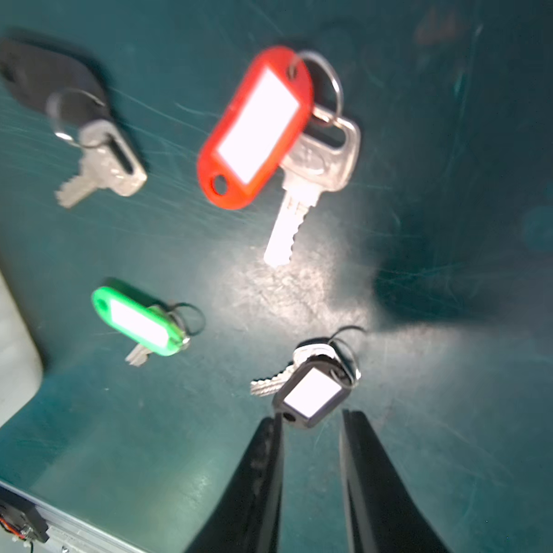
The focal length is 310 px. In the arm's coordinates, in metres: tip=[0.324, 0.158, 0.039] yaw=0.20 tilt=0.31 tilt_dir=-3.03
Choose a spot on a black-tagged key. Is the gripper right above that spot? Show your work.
Black-tagged key: at (312, 395)
Where the gripper would land: (344, 370)
Error right in the picture: about -0.014 m
Error up in the picture: about -0.017 m
Picture right, in the arm's axes = (cos(yaw), sin(yaw)) = (cos(0.20), sin(0.20)) = (0.980, 0.199)
Picture up, in the arm's axes = (-sin(yaw), cos(yaw)) = (-0.199, 0.980)
Move = error right * picture right + error up * picture up = -0.014 * (0.980, 0.199) + (-0.017) * (-0.199, 0.980) = (-0.010, -0.019) m
New position = tip + move = (0.324, 0.158) + (-0.010, -0.019) = (0.314, 0.139) m
Length of the move = sqrt((-0.010)^2 + (-0.019)^2) = 0.021 m
Lined up (within 0.02 m)? 0.021 >= 0.02, so no
